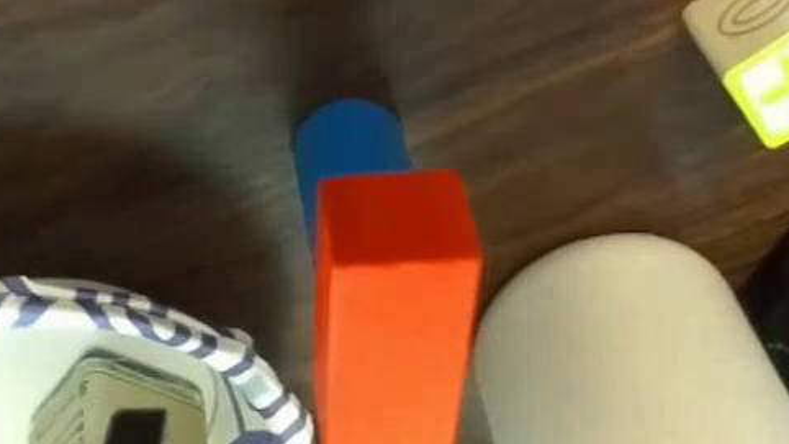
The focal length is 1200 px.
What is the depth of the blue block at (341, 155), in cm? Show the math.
Actual span ≈ 3.1 cm
Opposite edges: (297, 187), (396, 117)
Span in pixels = sqrt((396 - 297)^2 + (187 - 117)^2) = 121 px
Depth = focal length * actual span / span in pixels = 1200 * 3.1 / 121 = 30.7 cm
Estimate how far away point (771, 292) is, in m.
0.346
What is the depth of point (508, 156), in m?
0.324
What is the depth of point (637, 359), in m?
0.306
